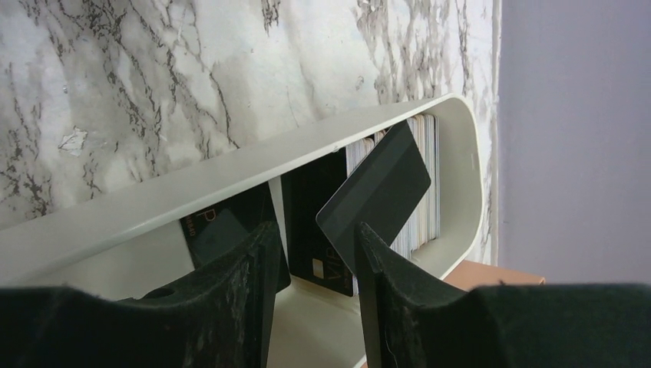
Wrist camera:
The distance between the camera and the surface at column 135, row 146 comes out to 153 mm.
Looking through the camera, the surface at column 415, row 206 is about 207 mm away.
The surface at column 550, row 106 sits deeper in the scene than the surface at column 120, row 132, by 259 mm.
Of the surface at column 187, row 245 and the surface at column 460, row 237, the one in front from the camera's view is the surface at column 187, row 245.
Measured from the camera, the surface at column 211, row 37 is 173 mm away.
